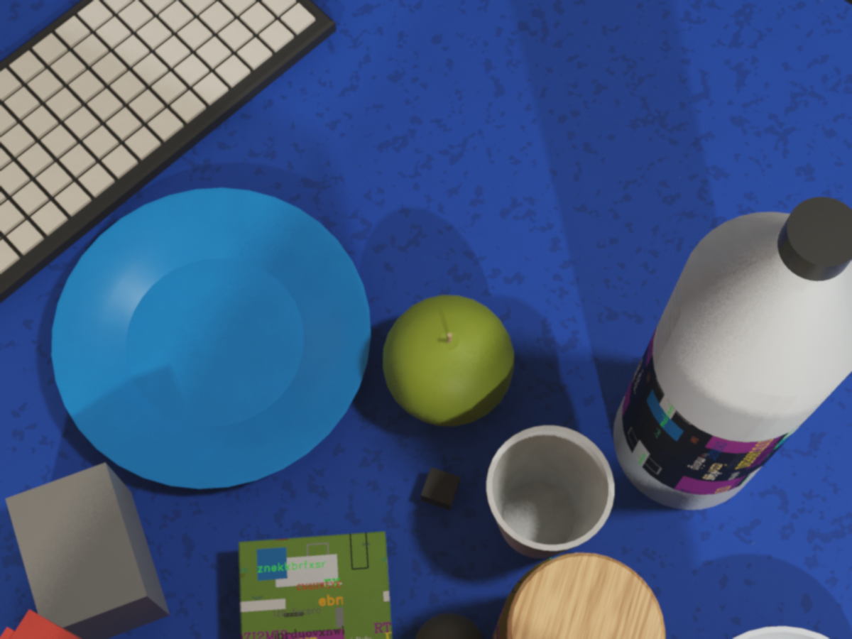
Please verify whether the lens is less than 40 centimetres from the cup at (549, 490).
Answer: Nope.
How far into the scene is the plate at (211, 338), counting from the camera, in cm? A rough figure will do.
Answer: The plate at (211, 338) sits about 86 centimetres away.
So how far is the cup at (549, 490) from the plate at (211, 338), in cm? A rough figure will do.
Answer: It's about 23 centimetres.
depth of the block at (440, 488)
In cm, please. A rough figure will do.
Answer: The depth is 82 centimetres.
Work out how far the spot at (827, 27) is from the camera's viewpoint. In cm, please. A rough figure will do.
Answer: Somewhere near 94 centimetres.
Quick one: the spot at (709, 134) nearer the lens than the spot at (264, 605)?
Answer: Nope.
